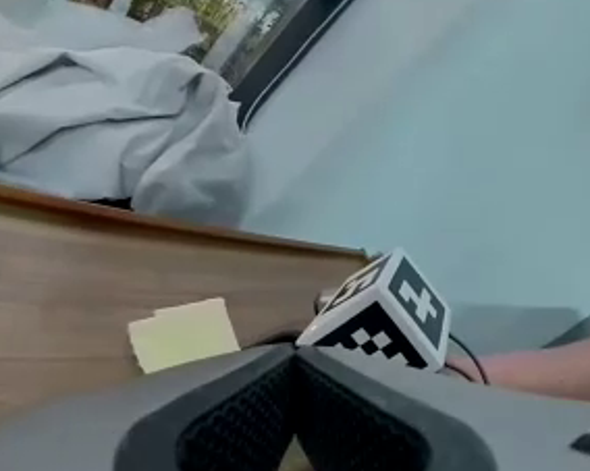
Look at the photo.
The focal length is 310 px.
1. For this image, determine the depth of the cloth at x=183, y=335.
26.1 cm or so.
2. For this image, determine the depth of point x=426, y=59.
48.8 cm or so.
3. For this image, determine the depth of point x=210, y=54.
84.5 cm or so.
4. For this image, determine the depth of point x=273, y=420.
10.0 cm or so.
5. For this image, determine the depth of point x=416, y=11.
47.3 cm or so.
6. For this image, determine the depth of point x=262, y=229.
73.1 cm or so.
